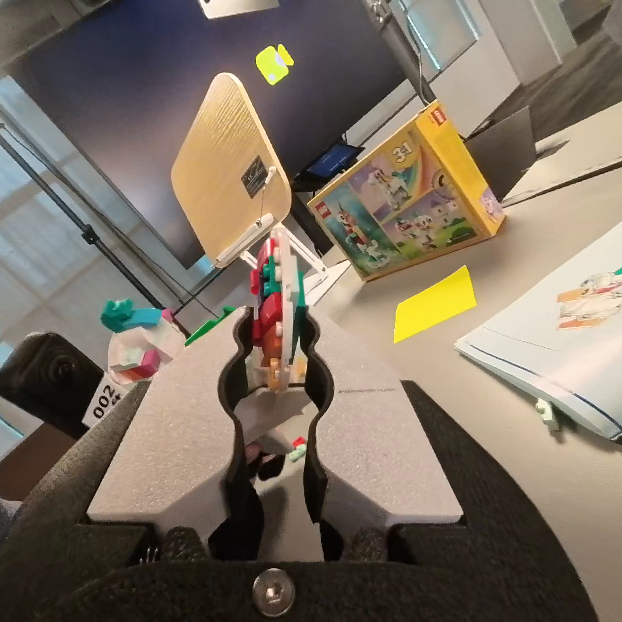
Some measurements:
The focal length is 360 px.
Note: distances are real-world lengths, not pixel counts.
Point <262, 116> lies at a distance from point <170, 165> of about 49 centimetres.
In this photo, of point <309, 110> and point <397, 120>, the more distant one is point <397, 120>.
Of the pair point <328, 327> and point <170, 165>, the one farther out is point <170, 165>.
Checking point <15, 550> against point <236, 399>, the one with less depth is point <15, 550>.
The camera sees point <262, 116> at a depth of 173 centimetres.
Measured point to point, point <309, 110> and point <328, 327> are 195 centimetres apart.
